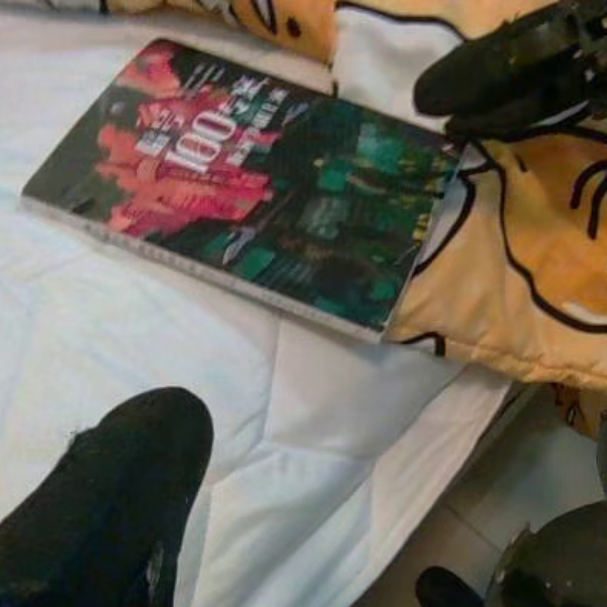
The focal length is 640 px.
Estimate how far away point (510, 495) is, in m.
0.904
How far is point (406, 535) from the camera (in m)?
0.377
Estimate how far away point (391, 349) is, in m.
0.345
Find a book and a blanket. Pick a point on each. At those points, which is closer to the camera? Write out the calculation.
Book: at (292, 195), depth ≈ 33.3 cm
Blanket: at (580, 237), depth ≈ 37.4 cm
Comparison: 33.3 < 37.4
Closer: book
